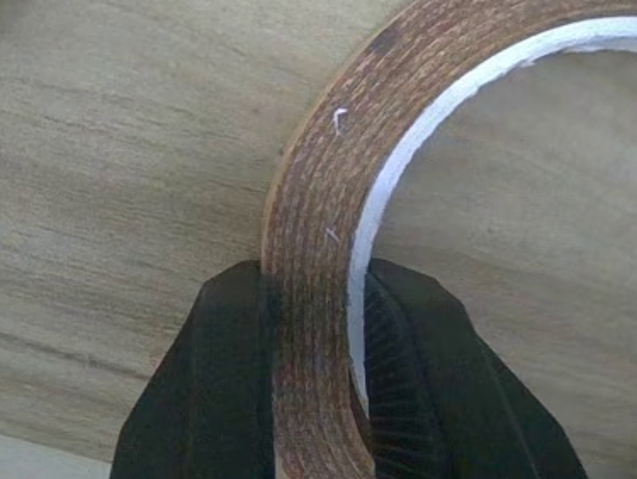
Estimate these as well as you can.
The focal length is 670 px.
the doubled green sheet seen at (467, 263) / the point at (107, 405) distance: not in view
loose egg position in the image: no loose egg in this image
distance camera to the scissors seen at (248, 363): scissors not found
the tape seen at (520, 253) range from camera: 11.0 cm
